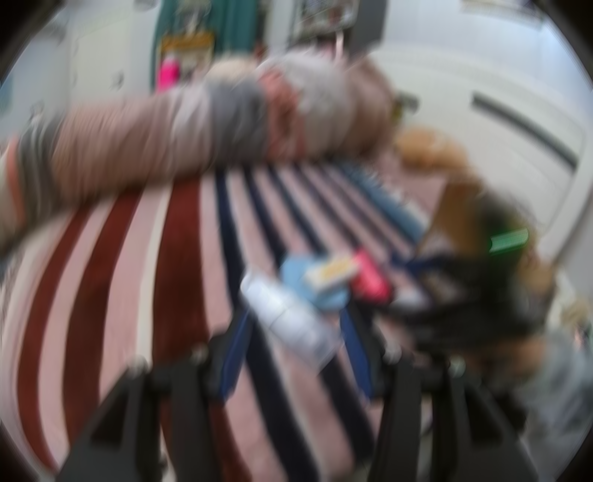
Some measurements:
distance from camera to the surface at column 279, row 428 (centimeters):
17
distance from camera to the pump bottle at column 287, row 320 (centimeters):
11
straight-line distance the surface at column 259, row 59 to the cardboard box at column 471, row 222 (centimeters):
254
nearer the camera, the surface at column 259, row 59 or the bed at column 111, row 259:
bed at column 111, row 259
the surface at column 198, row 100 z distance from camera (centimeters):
42
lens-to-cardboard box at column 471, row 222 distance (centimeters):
23
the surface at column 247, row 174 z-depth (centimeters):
56
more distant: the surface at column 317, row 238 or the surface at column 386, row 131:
surface at column 386, row 131
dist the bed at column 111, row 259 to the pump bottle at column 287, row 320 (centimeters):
35
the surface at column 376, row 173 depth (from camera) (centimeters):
66
